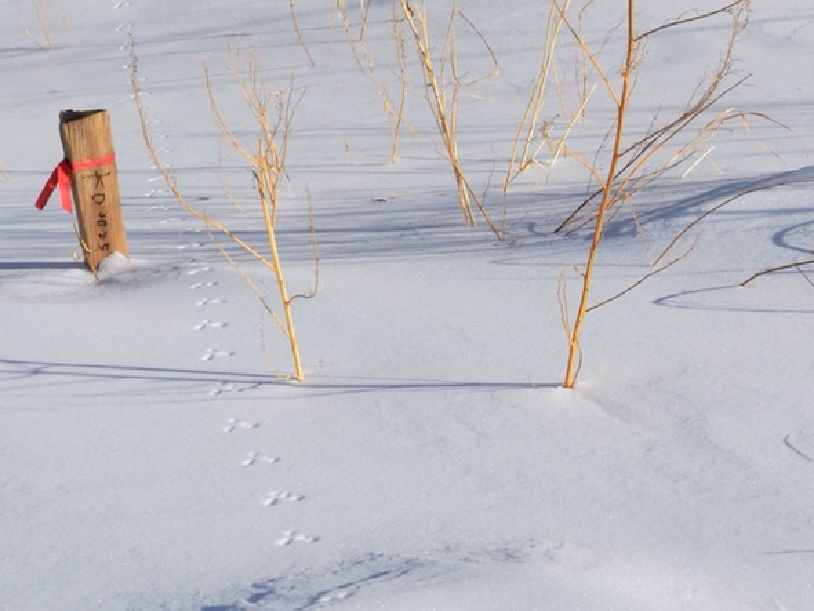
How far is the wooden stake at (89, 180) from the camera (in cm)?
254.7
